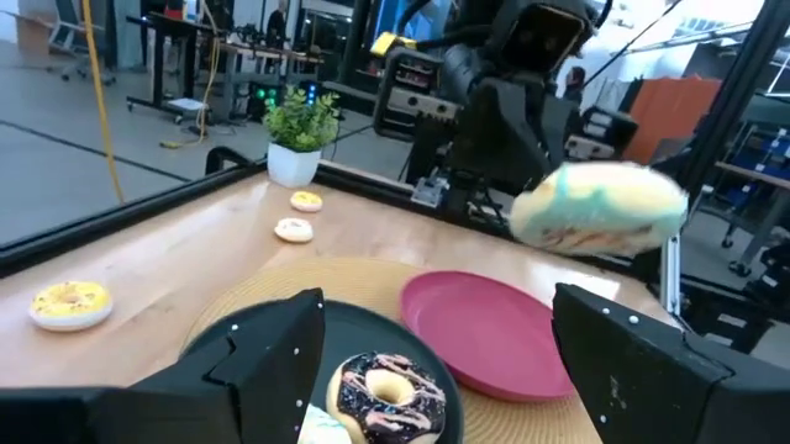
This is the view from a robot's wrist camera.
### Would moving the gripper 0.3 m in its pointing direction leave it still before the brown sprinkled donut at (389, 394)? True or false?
False.

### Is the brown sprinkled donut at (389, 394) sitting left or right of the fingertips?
Left.

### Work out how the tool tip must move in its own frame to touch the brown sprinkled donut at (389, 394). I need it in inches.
Left 0.7 in; down 5.8 in; forward 4.9 in.

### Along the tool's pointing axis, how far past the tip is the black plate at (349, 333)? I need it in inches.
8.0 in.

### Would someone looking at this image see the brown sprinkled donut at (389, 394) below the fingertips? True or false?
True.

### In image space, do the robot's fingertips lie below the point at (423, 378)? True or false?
False.

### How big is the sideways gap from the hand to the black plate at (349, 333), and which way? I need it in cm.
Left 5.4 cm.

